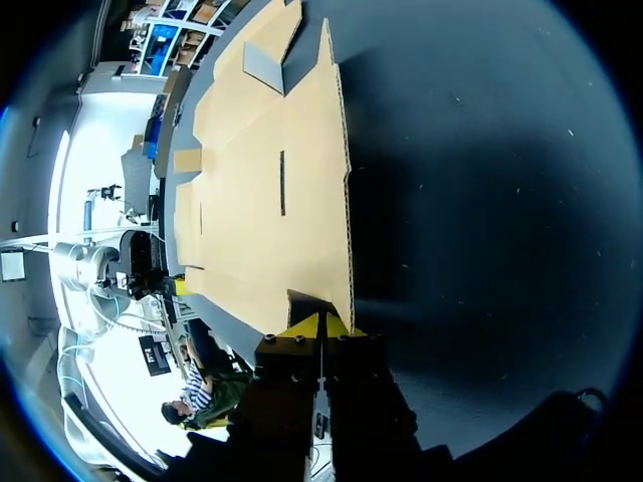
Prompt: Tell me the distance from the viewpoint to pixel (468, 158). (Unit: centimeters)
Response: Maybe 6.1 cm.

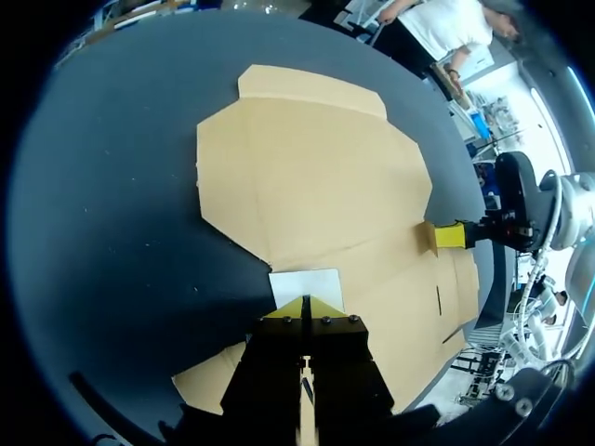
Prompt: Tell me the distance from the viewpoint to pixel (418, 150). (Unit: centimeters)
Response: Maybe 23.7 cm.

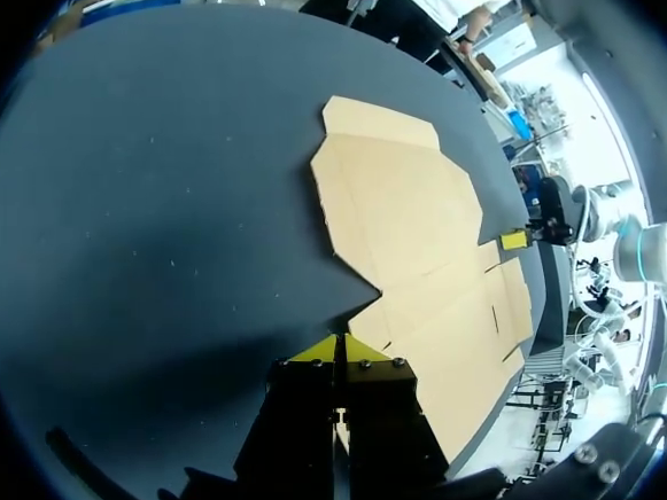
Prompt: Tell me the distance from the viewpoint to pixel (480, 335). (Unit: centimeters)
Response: Maybe 24.5 cm.

